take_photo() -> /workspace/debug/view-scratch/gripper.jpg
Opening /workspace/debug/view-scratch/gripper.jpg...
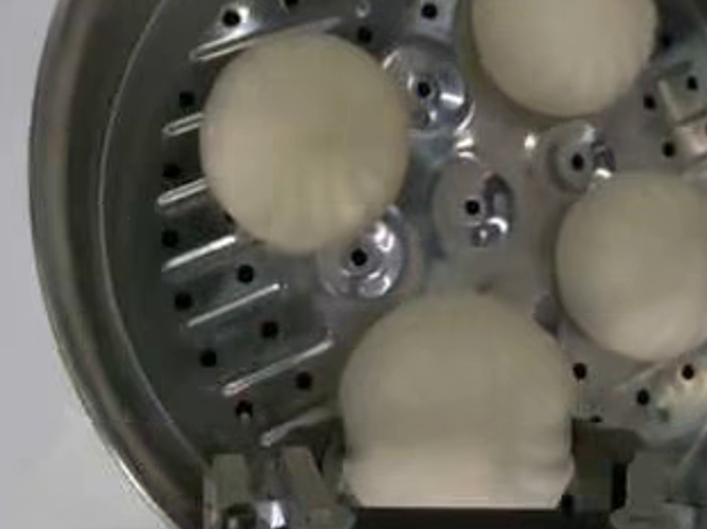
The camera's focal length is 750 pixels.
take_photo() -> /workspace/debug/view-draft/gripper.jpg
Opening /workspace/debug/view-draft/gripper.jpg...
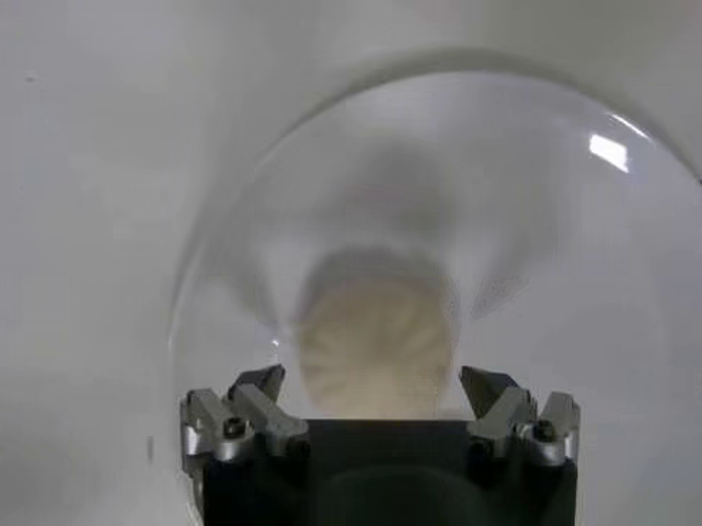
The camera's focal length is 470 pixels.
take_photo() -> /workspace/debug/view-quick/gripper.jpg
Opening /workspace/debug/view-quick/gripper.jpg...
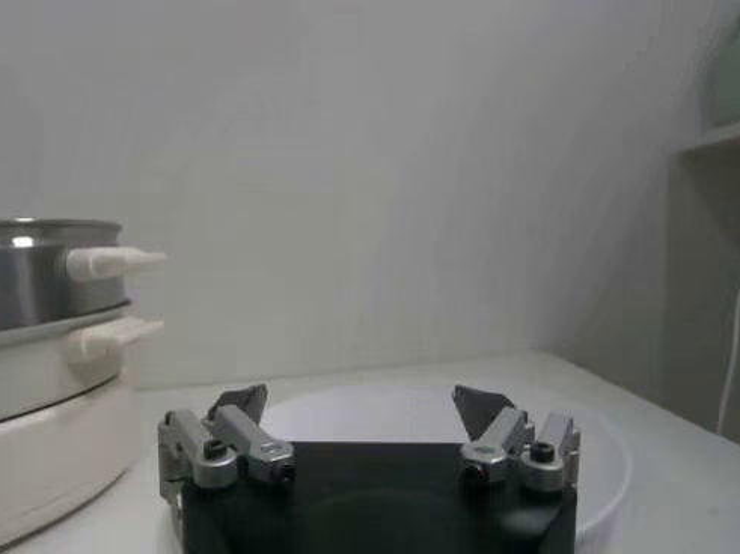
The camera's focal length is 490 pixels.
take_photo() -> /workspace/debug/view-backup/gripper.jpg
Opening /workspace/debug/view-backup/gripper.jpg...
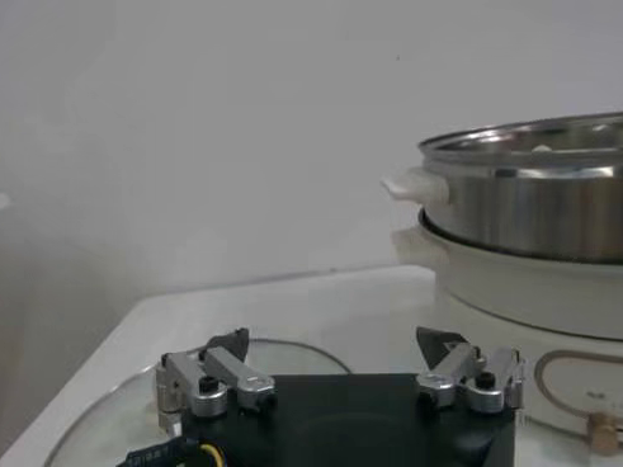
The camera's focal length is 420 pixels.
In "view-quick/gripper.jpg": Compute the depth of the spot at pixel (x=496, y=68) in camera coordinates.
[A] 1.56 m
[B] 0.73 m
B
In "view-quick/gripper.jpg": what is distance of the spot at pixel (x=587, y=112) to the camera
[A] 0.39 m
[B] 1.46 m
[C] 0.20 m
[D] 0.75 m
D
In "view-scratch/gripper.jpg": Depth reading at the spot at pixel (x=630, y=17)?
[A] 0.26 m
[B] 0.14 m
A
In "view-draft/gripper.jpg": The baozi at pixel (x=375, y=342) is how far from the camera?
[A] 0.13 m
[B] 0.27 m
B
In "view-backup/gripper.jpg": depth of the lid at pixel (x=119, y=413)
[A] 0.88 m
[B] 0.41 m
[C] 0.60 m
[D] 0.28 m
B
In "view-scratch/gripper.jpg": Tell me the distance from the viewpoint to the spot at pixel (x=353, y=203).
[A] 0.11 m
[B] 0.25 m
B
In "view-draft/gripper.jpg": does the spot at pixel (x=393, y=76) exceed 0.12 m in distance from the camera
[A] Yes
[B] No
A
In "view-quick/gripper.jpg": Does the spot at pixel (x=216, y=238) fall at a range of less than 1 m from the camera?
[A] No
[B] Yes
B
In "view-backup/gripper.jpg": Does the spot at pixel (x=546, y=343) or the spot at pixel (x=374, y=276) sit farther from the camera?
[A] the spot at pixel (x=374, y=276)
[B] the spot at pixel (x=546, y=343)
A
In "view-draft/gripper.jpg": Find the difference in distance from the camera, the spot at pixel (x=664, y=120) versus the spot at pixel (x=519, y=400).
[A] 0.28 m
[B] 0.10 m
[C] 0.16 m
B
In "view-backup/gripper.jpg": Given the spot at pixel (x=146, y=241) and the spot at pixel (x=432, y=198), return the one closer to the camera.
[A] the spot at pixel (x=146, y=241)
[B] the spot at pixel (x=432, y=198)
B
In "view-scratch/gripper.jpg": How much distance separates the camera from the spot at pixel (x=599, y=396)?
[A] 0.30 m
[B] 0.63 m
A
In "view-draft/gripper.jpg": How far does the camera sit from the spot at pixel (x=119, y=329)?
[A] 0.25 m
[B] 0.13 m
A
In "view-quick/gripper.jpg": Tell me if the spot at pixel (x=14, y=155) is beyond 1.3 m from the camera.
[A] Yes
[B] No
B
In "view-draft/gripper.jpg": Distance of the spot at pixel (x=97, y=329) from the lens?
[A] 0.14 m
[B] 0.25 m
B
